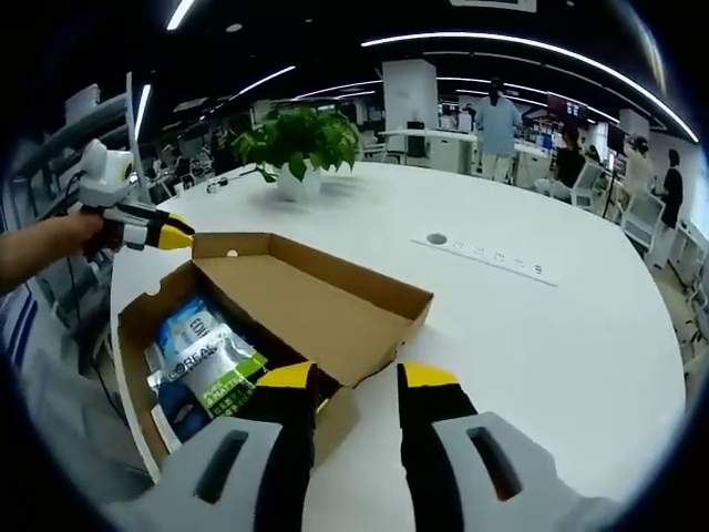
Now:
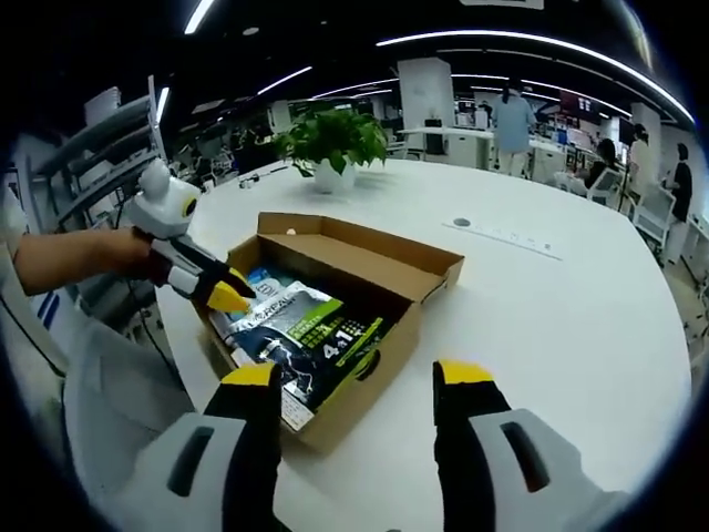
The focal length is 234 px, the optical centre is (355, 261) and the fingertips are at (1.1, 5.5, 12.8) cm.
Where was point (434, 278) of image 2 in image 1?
[394, 323]
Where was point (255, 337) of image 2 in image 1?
[172, 394]
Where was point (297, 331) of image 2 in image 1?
[210, 396]
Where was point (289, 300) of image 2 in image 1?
[211, 350]
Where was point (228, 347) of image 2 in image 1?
[152, 399]
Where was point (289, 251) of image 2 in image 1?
[217, 288]
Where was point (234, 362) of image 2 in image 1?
[153, 420]
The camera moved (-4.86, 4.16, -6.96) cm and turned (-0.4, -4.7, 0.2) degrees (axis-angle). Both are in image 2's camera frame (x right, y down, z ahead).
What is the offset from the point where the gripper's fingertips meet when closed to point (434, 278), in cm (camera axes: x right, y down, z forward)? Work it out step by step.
Same point in image 1: (394, 323)
Lens distortion: small
Without the rotation = (394, 323) rotated by (0.4, 4.7, -0.2) degrees = (414, 322)
Parallax in y = 322 - 278 = 44 px
Pixels from centre = 322 - 261 = 61 px
Depth = (focal length * move down - pixels from centre * move ahead) / parallax = (234 * 4.16 - 61 * (-6.96)) / 44 = (973.44 - (-424.56)) / 44 = 1398 / 44 = 31.8 cm
Right of the camera ≈ 11.2 cm
Down from the camera ≈ 2.4 cm
From the fingertips = (right, down, depth) - fingertips = (11.2, 2.4, 31.8) - (1.1, 5.5, 12.8) = (10.1, -3.1, 19.0) cm
Between the fingers? no
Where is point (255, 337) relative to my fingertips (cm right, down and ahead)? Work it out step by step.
Same point in image 1: (172, 394)
Lens distortion: too large to triangulate
Depth ≈ 22.1 cm
Right of the camera ≈ -10.6 cm
Down from the camera ≈ 8.0 cm
From the fingertips = (right, down, depth) - fingertips = (-10.6, 8.0, 22.1) - (1.1, 5.5, 12.8) = (-11.7, 2.5, 9.3) cm
Between the fingers? no
